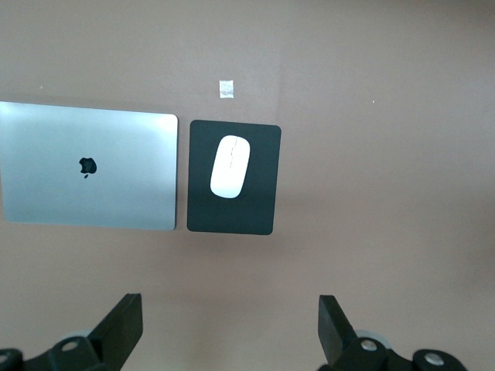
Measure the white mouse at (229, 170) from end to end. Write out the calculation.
Actual span ≈ 11.2 cm
Opposite edges: (223, 197), (237, 136)
Span in the image = sqrt((237 - 223)^2 + (197 - 136)^2) = 63 px
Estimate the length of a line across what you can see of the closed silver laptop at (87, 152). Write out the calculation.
Actual span ≈ 21.0 cm
Opposite edges: (84, 224), (90, 109)
Span in the image = sqrt((90 - 84)^2 + (224 - 109)^2) = 115 px
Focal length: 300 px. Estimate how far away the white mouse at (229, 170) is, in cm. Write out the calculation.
Distance = focal length * actual span / span in the image = 300 * 11.2 / 63 = 53.3 cm
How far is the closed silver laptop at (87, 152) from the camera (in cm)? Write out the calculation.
Distance = focal length * actual span / span in the image = 300 * 21.0 / 115 = 54.8 cm
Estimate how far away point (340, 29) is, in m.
0.512
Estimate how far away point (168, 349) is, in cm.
62.0
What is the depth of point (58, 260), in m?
0.569
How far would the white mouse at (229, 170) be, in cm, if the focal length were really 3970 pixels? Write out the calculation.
Distance = focal length * actual span / span in the image = 3970 * 11.2 / 63 = 705.8 cm
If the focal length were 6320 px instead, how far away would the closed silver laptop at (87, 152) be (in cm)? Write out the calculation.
Distance = focal length * actual span / span in the image = 6320 * 21.0 / 115 = 1154.1 cm
